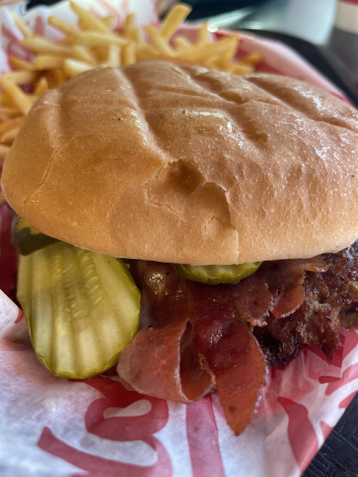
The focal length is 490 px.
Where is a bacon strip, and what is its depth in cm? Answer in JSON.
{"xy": [227, 350], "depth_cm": 15.7}
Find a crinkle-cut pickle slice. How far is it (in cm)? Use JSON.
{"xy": [77, 308], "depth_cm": 16.1}
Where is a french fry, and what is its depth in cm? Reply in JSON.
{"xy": [211, 49], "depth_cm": 26.1}
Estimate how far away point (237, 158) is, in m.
0.150
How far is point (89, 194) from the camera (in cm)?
14.6
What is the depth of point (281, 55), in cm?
32.9
